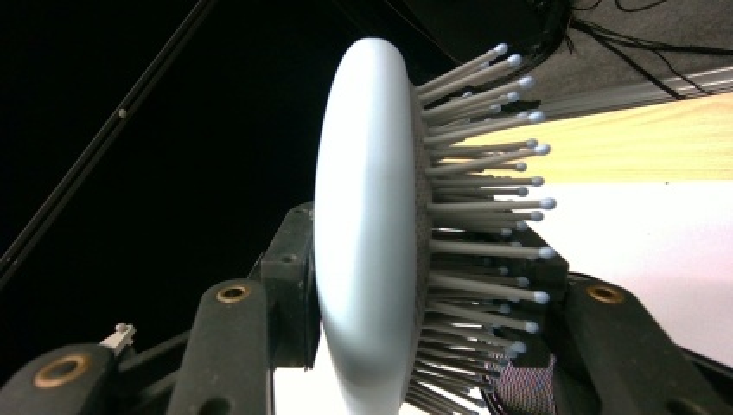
1. What's the distance between the point at (220, 123) and the point at (414, 296) in centimetres? Use a full sentence.
The straight-line distance between the point at (220, 123) and the point at (414, 296) is 117.1 cm.
2. Next: the point at (64, 230) or the point at (287, 151), which is closer to the camera? Use a full sentence.
Looking at the point at (64, 230) and the point at (287, 151), the camera sits closer to the point at (64, 230).
3. How far is the point at (211, 52) located from the point at (64, 230) in centimetres? Use a full sentence.
The segment joining the point at (211, 52) and the point at (64, 230) has a length of 61.1 cm.
